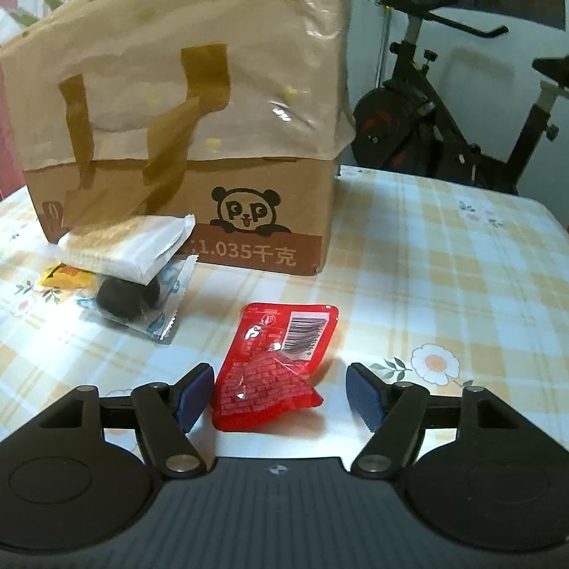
Question: The white packet at pixel (129, 252) doesn't move. Which way, right or left, does the red packet at pixel (275, 359) need to travel in the image to reach it?
Answer: left

Question: Where the white packet at pixel (129, 252) currently is, that's where the cardboard box at pixel (194, 145) should go; what's the move in the camera's left/right, up/down and forward/back directions? (in centimeters)
Answer: left 3.7 centimeters, down 6.7 centimeters, back 0.4 centimeters

Question: In this gripper camera view, is the red packet at pixel (275, 359) narrow enough to fit between fingers that open to 2 centimeters? (Y/N)
Answer: N

Question: When the cardboard box at pixel (194, 145) is moved to the red packet at pixel (275, 359), is the motion up or down in the image?
Answer: down

